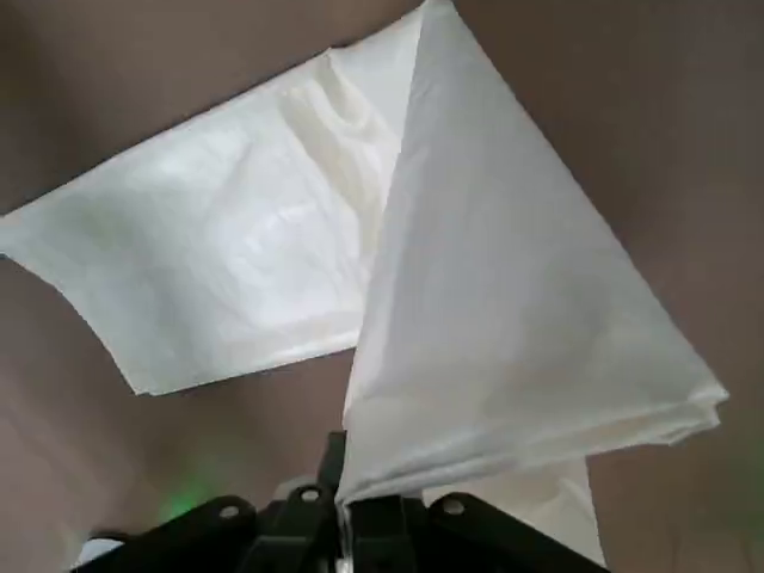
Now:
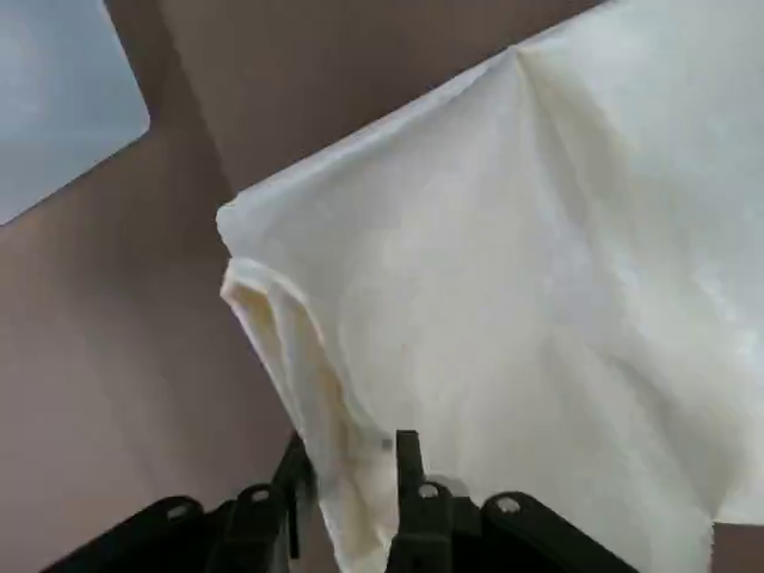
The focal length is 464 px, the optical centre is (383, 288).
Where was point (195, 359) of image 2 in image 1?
[4, 317]
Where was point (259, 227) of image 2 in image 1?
[18, 241]
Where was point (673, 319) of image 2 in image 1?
[251, 277]
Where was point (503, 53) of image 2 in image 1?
[135, 145]
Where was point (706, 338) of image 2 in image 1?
[266, 285]
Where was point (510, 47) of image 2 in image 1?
[139, 142]
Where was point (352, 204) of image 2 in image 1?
[77, 224]
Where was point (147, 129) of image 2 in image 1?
out of view
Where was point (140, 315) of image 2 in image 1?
out of view
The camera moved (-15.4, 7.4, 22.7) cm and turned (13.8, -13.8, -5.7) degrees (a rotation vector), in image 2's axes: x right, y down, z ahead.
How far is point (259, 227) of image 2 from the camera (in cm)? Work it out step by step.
Match in image 1: (18, 241)
Lens distortion: small
Without the rotation = (18, 241) rotated by (-13.8, 13.8, 5.7) degrees = (174, 326)
Parallax in y = 326 - 227 = 99 px
Pixels from centre = 326 - 288 = 38 px
Depth = (focal length * move down - pixels from centre * move ahead) / parallax = (464 * 7.4 - 38 * 22.7) / 99 = (3433.6 - 862.6) / 99 = 2571 / 99 = 26.0 cm
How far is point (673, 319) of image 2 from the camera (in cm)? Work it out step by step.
Match in image 1: (251, 277)
Lens distortion: small
Without the rotation = (251, 277) rotated by (-13.8, 13.8, 5.7) degrees = (361, 382)
Parallax in x = 361 - 673 = -312 px
Pixels from centre = 361 - 383 = -22 px
Depth = (focal length * move right - pixels from centre * move ahead) / parallax = (464 * (-15.4) - (-22) * 22.7) / (-312) = (-7145.6 - (-499.4)) / (-312) = -6646.2 / (-312) = 21.3 cm
